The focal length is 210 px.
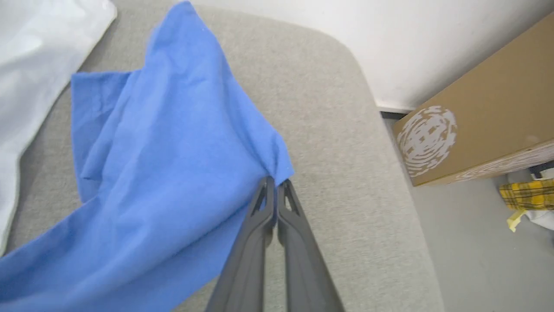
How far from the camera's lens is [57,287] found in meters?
0.11

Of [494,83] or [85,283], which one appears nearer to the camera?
[85,283]

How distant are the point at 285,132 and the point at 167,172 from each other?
0.389ft

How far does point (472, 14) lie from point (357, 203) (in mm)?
557

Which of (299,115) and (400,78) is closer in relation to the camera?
(299,115)

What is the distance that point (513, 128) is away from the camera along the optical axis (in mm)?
463

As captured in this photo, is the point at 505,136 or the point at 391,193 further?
the point at 505,136

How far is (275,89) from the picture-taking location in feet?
0.78

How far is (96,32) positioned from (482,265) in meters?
1.07

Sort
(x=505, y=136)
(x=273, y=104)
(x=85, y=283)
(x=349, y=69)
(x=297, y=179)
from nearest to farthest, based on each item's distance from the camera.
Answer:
1. (x=85, y=283)
2. (x=297, y=179)
3. (x=273, y=104)
4. (x=349, y=69)
5. (x=505, y=136)

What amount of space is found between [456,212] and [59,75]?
101.2cm

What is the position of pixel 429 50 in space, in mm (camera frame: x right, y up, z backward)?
(398, 272, -537)

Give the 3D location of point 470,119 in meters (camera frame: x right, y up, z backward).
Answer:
(0.518, 0.095, -0.549)

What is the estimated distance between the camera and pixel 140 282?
121mm

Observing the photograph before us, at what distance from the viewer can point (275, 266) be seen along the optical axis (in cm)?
16.0

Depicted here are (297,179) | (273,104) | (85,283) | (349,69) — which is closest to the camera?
(85,283)

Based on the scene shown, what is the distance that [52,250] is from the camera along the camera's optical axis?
11.5 cm

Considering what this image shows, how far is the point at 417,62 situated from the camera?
1.882 feet

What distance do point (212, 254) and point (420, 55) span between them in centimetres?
67.6

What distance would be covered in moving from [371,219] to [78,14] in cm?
34.0

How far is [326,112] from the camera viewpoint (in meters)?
0.25

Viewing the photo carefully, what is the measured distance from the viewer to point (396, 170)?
0.855 ft

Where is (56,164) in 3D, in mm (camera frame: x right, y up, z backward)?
(-147, -6, -137)
